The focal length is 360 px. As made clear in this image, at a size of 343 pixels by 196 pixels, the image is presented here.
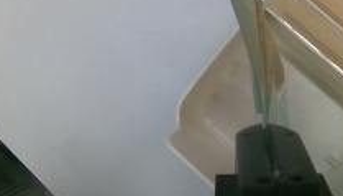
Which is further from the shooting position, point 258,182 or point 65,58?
point 65,58

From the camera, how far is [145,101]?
364 mm

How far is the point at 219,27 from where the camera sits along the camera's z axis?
1.122 feet

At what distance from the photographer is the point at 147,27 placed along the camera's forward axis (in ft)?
1.194

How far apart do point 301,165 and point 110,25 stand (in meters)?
0.313

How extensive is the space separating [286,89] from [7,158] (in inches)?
16.91

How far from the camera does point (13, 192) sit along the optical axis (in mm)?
552

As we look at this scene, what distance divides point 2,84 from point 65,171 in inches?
4.52

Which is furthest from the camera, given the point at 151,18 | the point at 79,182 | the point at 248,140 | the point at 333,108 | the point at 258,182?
the point at 79,182

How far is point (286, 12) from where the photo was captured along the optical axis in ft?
1.000

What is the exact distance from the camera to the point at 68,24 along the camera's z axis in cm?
39.1

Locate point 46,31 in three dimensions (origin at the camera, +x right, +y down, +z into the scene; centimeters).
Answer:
(-12.4, -6.5, 39.8)

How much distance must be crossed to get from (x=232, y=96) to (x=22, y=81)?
225mm

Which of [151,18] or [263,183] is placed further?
[151,18]

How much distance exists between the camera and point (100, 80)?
0.379 m

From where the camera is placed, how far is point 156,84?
1.181 ft

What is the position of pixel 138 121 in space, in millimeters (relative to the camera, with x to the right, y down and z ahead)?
(-31, 24, 366)

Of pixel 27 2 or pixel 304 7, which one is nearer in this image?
pixel 304 7

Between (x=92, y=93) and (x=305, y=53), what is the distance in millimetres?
214

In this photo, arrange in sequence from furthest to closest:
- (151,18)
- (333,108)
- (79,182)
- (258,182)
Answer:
(79,182) → (151,18) → (333,108) → (258,182)

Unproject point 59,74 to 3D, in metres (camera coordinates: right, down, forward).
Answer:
(-0.112, -0.022, 0.394)

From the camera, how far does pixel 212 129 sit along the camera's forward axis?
0.337 m

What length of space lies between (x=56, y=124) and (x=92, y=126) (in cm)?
4.1
